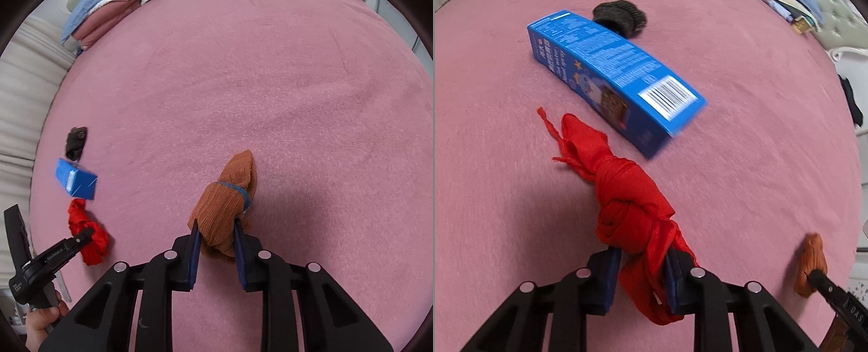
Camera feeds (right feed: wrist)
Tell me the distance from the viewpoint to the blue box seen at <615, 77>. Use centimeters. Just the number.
10.8

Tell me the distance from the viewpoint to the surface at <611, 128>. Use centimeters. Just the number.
14.8

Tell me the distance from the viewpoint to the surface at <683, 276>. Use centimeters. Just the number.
7.6

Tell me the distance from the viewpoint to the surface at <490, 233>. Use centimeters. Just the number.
10.4

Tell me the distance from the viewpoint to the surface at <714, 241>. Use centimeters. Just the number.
15.3

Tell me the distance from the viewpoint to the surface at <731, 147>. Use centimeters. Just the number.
18.0

